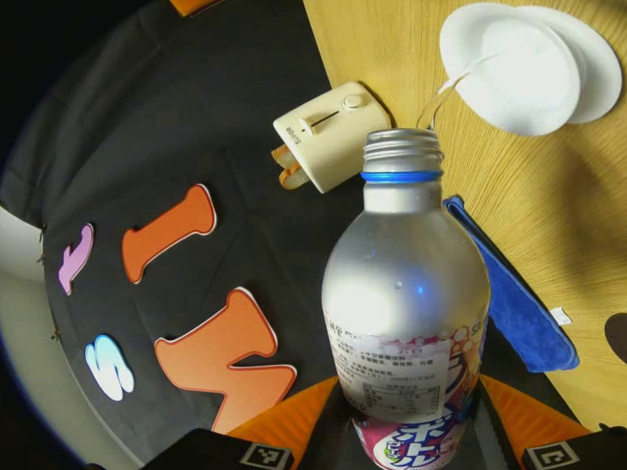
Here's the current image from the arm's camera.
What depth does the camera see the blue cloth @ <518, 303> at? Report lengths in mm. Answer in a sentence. In this image, the depth of the blue cloth @ <518, 303> is roughly 288 millimeters.
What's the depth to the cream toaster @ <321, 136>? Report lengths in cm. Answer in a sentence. The cream toaster @ <321, 136> is at a depth of 40.4 centimeters.
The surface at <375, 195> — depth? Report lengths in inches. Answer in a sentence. The surface at <375, 195> is at a depth of 3.5 inches.
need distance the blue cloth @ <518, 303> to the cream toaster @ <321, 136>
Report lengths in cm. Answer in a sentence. The segment joining the blue cloth @ <518, 303> and the cream toaster @ <321, 136> has a length of 39.6 centimeters.
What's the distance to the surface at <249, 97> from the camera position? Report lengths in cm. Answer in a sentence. Seen from the camera, the surface at <249, 97> lies at a depth of 55.4 centimeters.
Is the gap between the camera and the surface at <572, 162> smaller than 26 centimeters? Yes.
